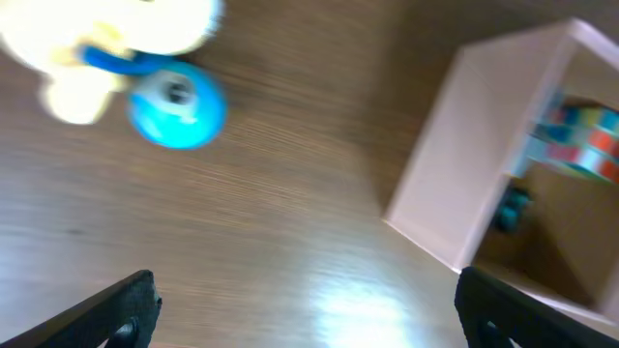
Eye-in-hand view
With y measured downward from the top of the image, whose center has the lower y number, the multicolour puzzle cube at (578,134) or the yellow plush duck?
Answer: the yellow plush duck
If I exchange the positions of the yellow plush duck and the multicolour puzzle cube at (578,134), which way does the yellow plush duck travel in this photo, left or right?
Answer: right
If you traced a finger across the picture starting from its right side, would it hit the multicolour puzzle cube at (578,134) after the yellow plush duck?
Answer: no
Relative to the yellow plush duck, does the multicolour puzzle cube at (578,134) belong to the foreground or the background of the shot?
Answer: the background
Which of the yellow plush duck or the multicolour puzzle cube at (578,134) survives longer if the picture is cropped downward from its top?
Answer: the multicolour puzzle cube
